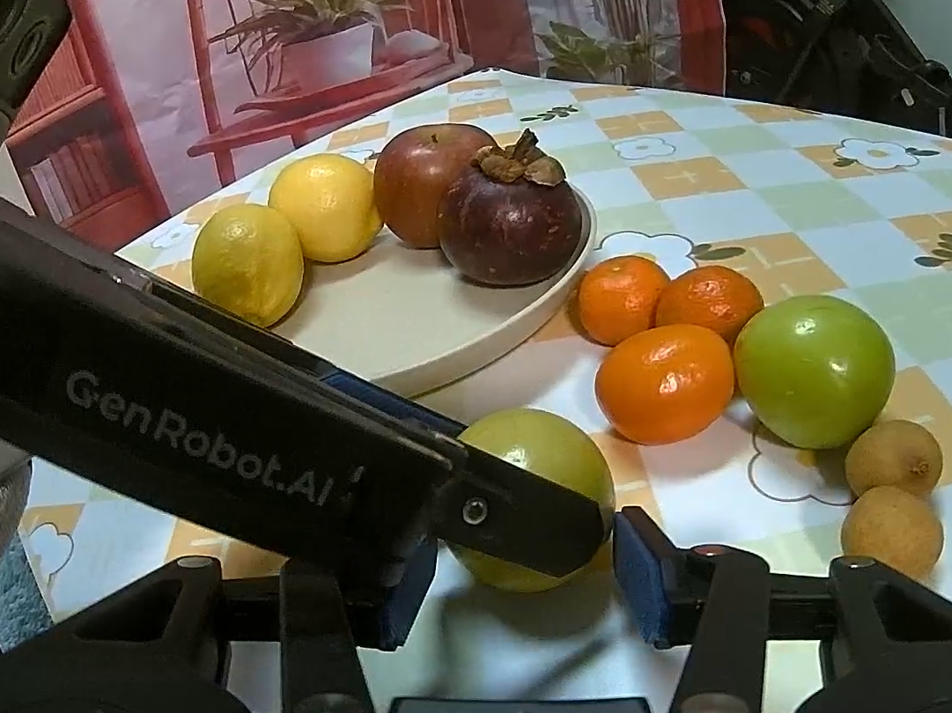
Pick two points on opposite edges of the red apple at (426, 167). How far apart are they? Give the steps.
Real size ≈ 6.1 cm
Edge pixels: (391, 231), (451, 123)
Apparent size = √((451 - 391)² + (231 - 123)²) = 124 px
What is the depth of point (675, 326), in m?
0.196
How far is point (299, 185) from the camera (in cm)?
30.8
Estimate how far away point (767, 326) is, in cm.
18.2
